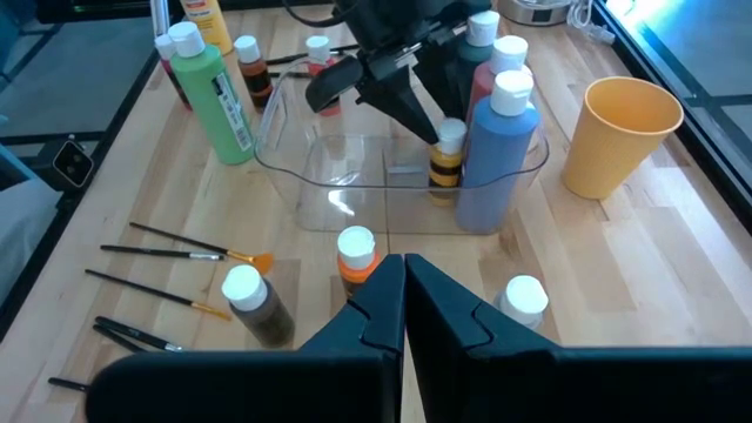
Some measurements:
> In the camera image, which way does the gripper travel when it goes straight from the small yellow-banded bottle at (452,129) over to the white cap at (243,287): right or left?
left
> If the small yellow-banded bottle at (452,129) were moved to exactly where the yellow bottle at (209,24) is, would it look smaller in the photo?
yes
> With a horizontal ruler's zero at the left edge of the photo, which has the smaller reading, the small yellow-banded bottle at (452,129) or the white cap at (243,287)?
the white cap
> Someone directly in front of the camera, looking back at it, wants to face the yellow bottle at (209,24). Should they turn left or right?
right
> Advising a photographer using on-camera flash on two matching objects: which risks being overexposed, the small yellow-banded bottle at (452,129) or the yellow bottle at (209,24)?
the small yellow-banded bottle
